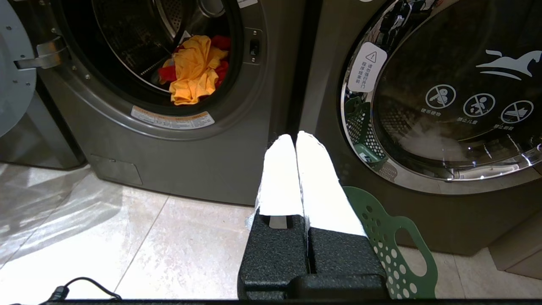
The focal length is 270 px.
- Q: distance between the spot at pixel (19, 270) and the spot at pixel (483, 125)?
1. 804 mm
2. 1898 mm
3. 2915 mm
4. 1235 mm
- 4.
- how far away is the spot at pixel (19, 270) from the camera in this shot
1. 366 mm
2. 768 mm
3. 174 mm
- 2.
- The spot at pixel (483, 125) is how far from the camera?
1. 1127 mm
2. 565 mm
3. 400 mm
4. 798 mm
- 2.
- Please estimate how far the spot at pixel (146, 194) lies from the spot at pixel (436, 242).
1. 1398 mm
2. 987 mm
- 2.
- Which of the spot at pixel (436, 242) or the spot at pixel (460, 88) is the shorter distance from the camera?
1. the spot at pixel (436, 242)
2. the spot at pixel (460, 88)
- 2.
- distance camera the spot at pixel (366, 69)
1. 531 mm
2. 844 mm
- 1.
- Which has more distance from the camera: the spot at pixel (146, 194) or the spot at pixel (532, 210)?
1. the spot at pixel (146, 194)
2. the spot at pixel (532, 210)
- 1.
